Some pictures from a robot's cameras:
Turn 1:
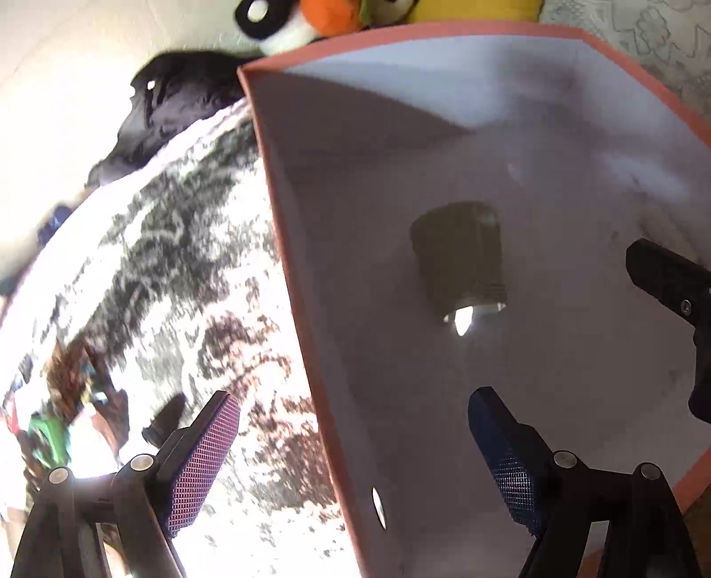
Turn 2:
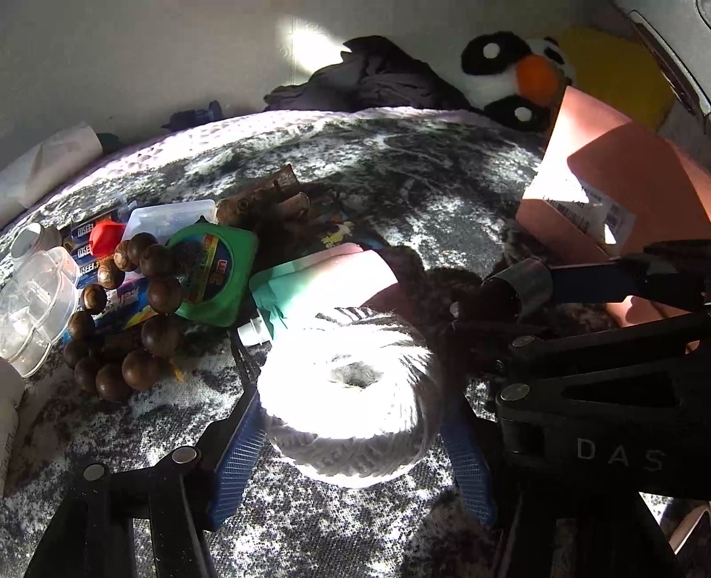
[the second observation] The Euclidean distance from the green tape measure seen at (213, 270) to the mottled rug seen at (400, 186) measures 18 cm.
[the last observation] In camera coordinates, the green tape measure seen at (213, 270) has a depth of 16 cm.
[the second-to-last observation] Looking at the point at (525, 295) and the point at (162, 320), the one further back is the point at (162, 320).
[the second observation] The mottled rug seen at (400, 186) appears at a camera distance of 26 cm.
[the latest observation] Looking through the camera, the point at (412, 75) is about 42 cm away.
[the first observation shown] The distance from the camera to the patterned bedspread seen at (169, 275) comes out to 26 cm.
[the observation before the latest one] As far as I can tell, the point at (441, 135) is 26 cm from the camera.
